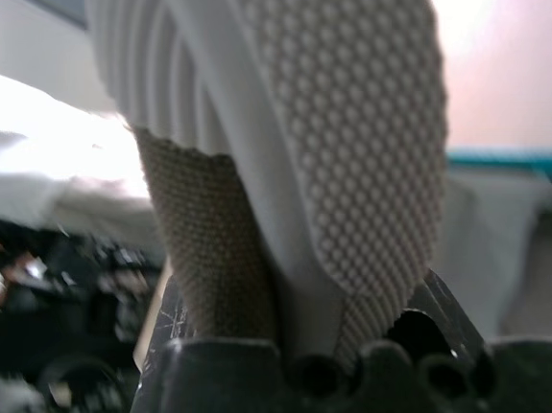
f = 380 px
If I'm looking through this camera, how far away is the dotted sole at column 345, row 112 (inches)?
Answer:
Its depth is about 2.4 inches.
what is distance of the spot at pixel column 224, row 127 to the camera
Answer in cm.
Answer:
About 6.2 centimeters from the camera.
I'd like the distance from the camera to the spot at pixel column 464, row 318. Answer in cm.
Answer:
I'd say 7.2 centimeters.
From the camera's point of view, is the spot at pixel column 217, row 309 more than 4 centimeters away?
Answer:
yes
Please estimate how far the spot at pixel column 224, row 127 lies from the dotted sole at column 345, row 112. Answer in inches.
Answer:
0.8 inches or so.
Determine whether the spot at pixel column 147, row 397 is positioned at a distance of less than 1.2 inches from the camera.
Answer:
no
